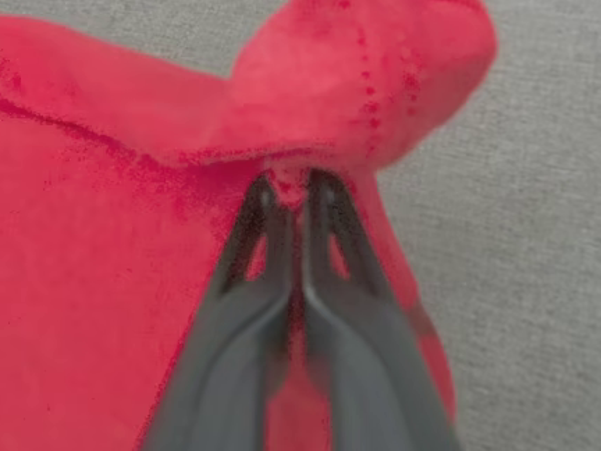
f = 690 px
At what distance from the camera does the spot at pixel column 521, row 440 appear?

about 19.9 cm

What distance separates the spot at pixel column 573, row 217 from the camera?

about 22.0 cm

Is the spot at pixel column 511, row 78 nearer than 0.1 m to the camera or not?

no

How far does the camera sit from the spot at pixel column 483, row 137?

about 23.5 cm

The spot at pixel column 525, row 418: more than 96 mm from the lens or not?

yes

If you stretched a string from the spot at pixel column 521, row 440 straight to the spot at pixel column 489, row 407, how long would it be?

about 1.2 cm

